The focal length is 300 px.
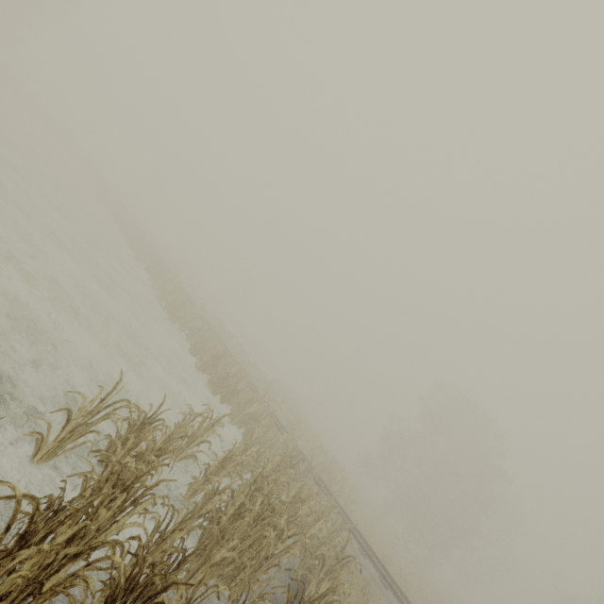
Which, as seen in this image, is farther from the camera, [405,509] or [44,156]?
[405,509]

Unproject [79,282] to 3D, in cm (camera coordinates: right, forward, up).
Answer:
(-895, 1216, 78)

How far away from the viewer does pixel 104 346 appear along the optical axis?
9.61 metres

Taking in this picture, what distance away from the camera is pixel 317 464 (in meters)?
20.9

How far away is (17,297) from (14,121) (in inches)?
1185

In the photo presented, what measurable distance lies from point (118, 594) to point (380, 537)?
27.2 m

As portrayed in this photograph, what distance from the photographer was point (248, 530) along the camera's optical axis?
525cm

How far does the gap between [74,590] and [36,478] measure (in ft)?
5.34

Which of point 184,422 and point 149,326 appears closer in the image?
point 184,422

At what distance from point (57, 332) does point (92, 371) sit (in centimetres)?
140

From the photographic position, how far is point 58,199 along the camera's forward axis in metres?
19.9

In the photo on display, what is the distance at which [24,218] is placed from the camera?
40.7 ft

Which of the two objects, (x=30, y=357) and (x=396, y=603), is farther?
(x=396, y=603)

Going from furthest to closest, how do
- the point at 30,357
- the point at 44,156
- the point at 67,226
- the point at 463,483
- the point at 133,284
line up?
the point at 463,483, the point at 44,156, the point at 133,284, the point at 67,226, the point at 30,357

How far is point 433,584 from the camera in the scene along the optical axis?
2945 centimetres

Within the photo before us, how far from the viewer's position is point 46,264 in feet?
35.6

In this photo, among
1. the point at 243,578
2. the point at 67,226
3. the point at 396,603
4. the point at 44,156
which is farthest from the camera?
the point at 44,156

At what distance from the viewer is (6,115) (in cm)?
2502
